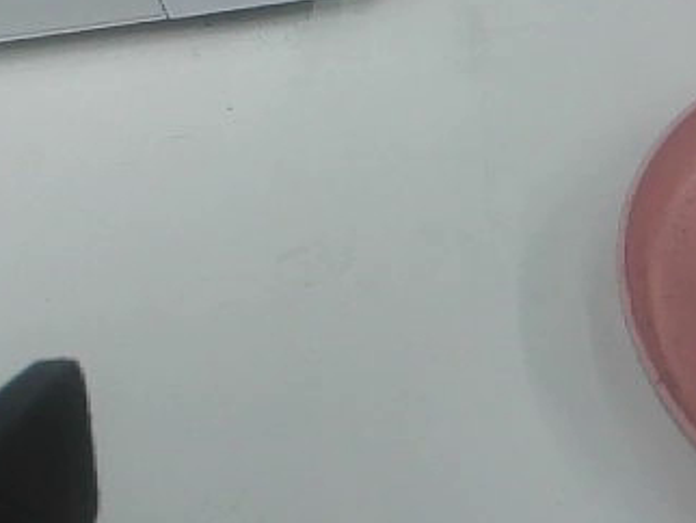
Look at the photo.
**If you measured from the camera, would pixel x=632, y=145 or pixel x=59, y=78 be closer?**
pixel x=632, y=145

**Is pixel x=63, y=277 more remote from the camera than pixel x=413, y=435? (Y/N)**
Y

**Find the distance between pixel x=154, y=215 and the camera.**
48.0 cm

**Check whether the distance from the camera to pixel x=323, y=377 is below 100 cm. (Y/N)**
Y

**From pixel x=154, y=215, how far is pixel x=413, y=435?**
16.0 cm

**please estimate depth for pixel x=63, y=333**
45.4 cm

